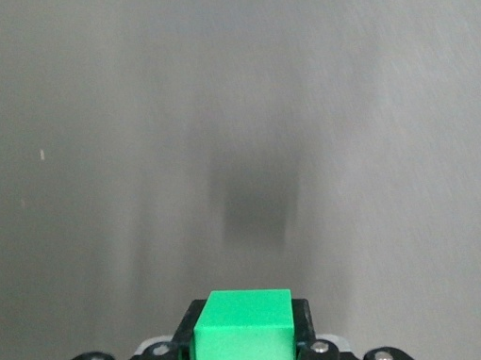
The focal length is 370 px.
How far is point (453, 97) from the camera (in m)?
0.192
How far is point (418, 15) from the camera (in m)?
0.190
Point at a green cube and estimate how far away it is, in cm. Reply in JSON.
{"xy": [244, 328], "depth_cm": 12.1}
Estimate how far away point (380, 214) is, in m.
0.203
